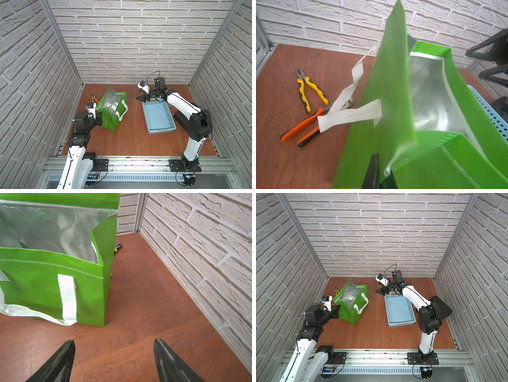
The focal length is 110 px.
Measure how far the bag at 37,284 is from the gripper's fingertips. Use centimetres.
19.8cm
